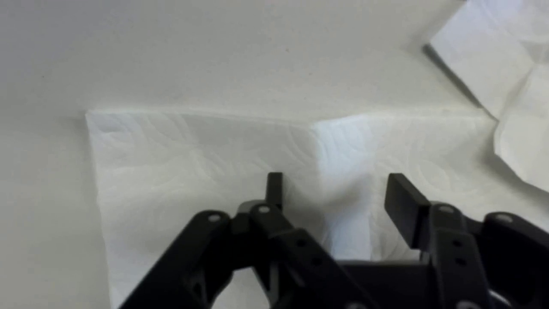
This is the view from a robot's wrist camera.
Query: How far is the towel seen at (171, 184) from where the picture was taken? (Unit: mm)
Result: approx. 183 mm
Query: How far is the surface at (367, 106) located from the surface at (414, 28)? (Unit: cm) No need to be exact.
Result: approx. 4 cm
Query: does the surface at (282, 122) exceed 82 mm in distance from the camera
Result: yes
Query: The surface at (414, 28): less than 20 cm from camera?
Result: yes
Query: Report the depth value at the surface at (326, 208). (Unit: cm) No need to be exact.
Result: approx. 19 cm
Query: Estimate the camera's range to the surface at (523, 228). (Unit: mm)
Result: approx. 110 mm
